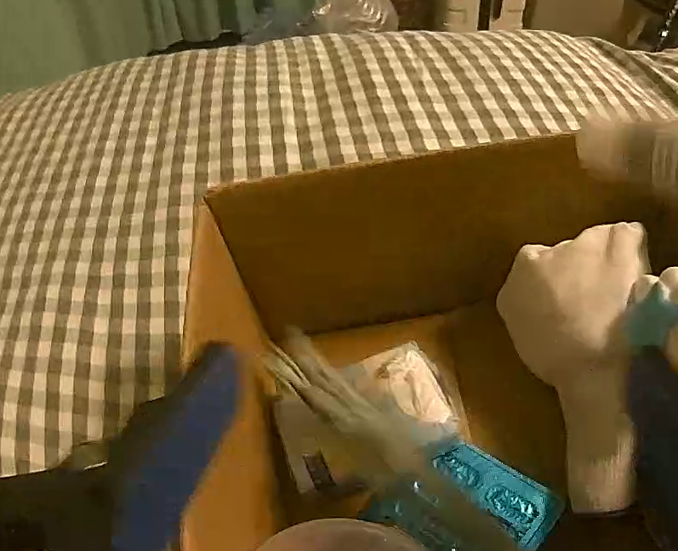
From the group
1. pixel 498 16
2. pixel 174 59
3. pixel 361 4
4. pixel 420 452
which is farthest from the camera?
pixel 498 16

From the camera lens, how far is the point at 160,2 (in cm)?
180.9

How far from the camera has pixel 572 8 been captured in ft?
4.934

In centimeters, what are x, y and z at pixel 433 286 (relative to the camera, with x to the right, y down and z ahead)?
(4.5, 0.6, 24.9)

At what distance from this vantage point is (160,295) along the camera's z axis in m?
0.294

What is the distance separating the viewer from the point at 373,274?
0.774 feet

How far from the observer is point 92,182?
0.361 meters

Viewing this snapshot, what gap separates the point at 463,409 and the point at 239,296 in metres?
0.115

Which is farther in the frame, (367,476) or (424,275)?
(424,275)

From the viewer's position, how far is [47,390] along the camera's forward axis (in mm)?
258

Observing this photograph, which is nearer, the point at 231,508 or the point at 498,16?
the point at 231,508

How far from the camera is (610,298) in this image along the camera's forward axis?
193 mm

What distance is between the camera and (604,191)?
20.8 cm

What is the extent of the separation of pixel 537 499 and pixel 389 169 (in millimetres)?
142

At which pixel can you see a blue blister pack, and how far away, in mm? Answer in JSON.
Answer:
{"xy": [495, 501], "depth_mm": 184}

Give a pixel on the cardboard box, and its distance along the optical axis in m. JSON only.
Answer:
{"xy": [367, 220], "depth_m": 0.209}

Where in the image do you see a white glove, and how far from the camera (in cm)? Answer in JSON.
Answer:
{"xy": [580, 331], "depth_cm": 19.7}

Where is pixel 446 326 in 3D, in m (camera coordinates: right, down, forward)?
(0.054, 0.027, 0.264)

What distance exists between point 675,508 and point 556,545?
5.87 inches

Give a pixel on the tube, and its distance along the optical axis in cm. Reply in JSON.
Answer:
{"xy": [640, 148], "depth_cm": 12.0}

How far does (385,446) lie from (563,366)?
0.083 meters
